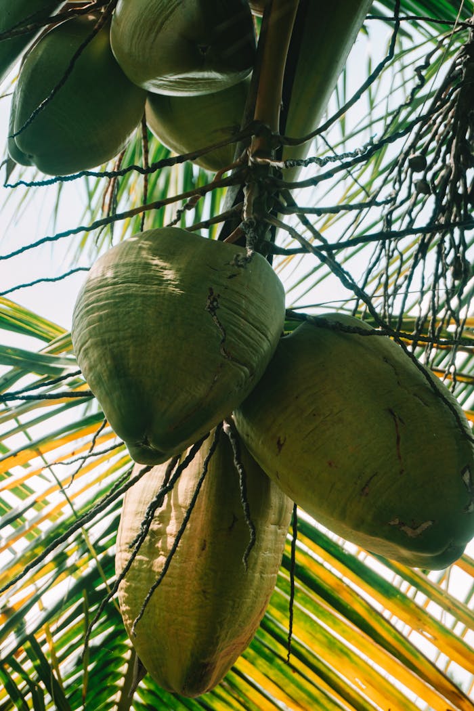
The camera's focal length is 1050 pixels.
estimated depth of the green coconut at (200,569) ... 0.954 m
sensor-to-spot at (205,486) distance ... 0.991 m
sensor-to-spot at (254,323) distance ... 0.833 m
